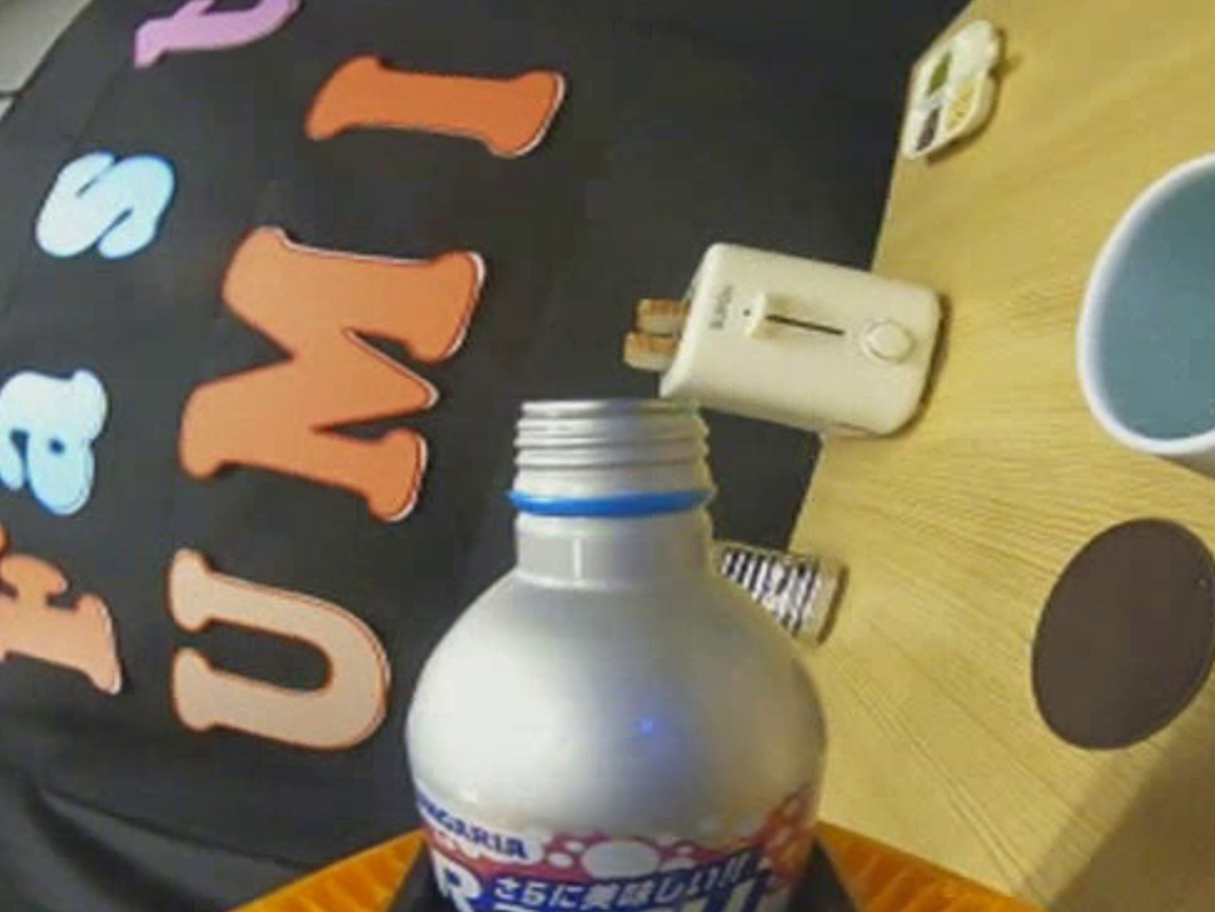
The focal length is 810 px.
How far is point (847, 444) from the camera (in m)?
0.550
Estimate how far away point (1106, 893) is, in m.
0.168
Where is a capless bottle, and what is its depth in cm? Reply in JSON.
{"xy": [613, 743], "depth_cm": 9.8}
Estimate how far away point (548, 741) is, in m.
0.099
